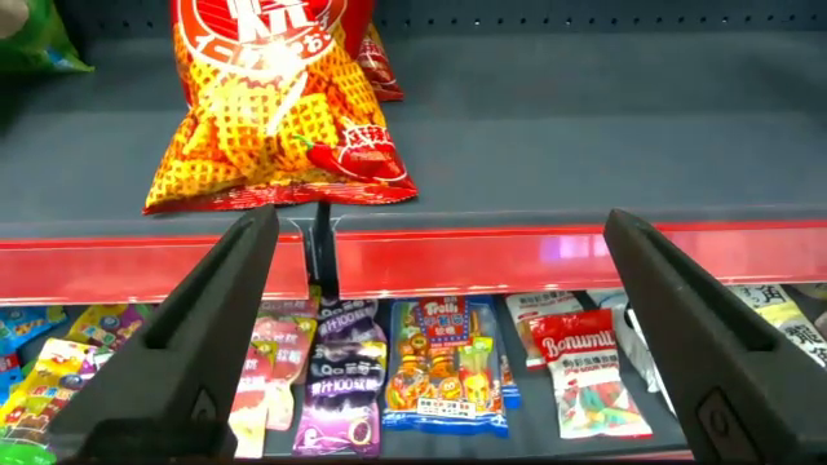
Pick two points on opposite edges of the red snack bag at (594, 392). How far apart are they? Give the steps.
True size ≈ 14.0 cm
Edges: (572, 315), (606, 434)
Size in the image = √((606 - 572)² + (434 - 315)²) = 124 px
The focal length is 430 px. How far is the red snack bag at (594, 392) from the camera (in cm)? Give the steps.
Depth = focal length × true size / size in the image = 430 × 14.0 / 124 = 48.5 cm
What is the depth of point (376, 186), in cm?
22.2
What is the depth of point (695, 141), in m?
0.273
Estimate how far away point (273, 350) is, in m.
0.517
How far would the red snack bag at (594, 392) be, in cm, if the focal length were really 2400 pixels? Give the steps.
Depth = focal length × true size / size in the image = 2400 × 14.0 / 124 = 271.0 cm
